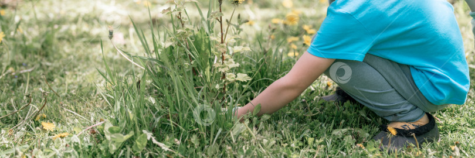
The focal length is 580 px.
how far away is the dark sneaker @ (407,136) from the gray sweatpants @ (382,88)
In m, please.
0.13

